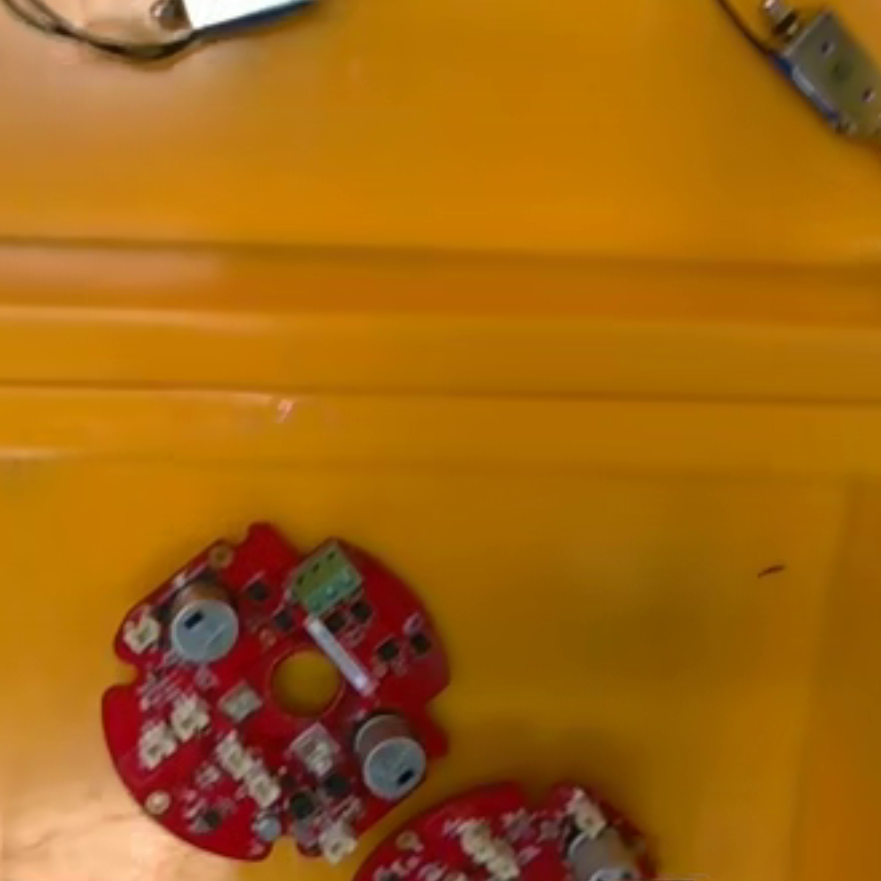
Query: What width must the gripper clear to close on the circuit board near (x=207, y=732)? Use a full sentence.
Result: To fit around the circuit board near (x=207, y=732), the fingers should spread 3.6 inches.
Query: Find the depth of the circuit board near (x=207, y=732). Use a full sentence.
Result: Seen from the camera, the circuit board near (x=207, y=732) lies at a depth of 10.9 inches.
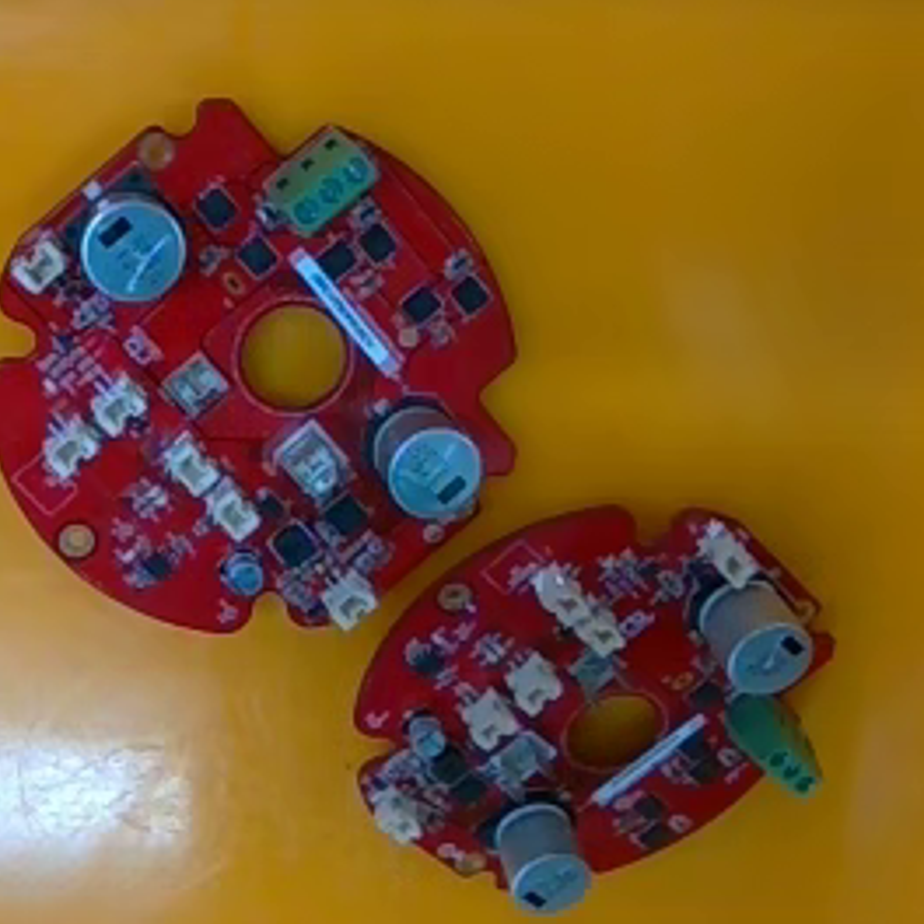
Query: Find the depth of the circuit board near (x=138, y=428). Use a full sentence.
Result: Seen from the camera, the circuit board near (x=138, y=428) lies at a depth of 9.3 inches.
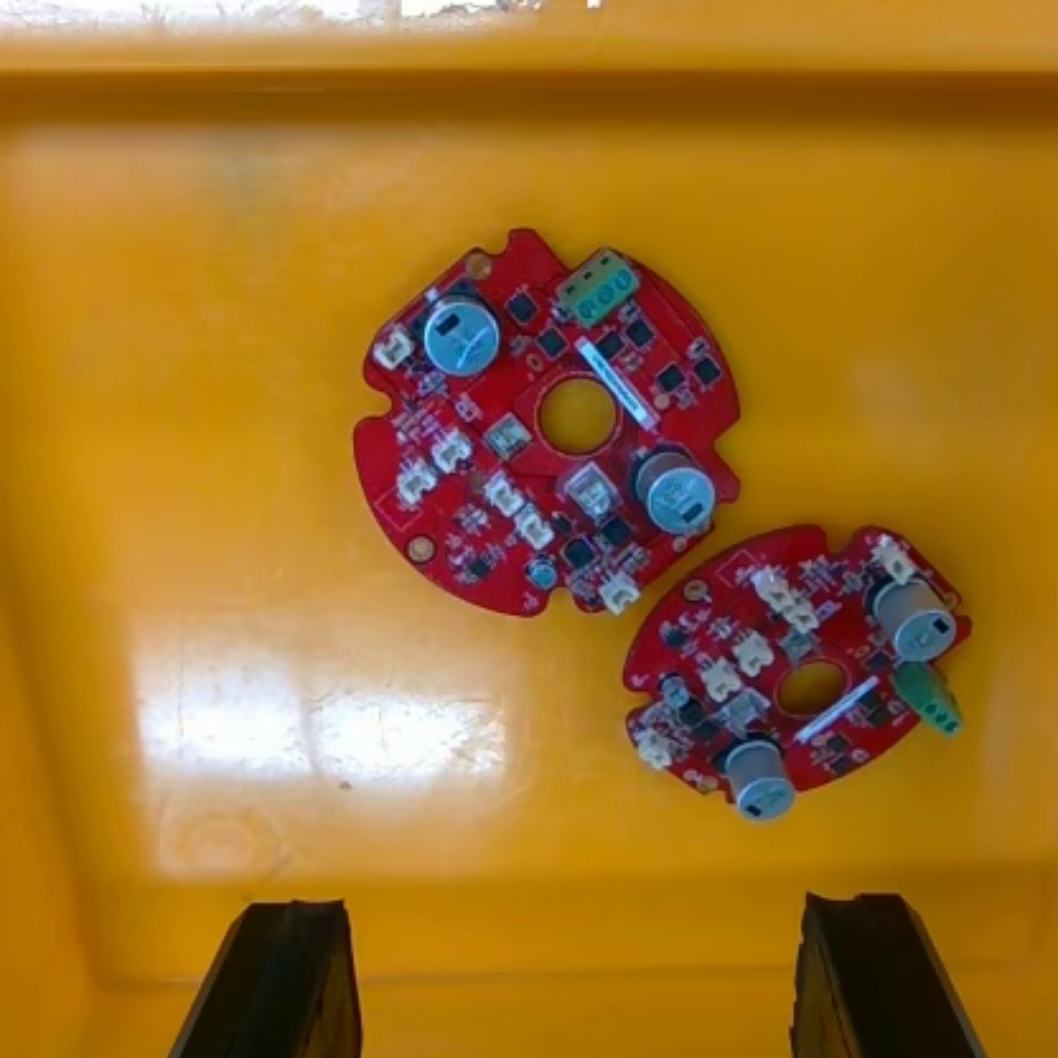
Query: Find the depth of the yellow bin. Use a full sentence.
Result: Seen from the camera, the yellow bin lies at a depth of 6.3 inches.
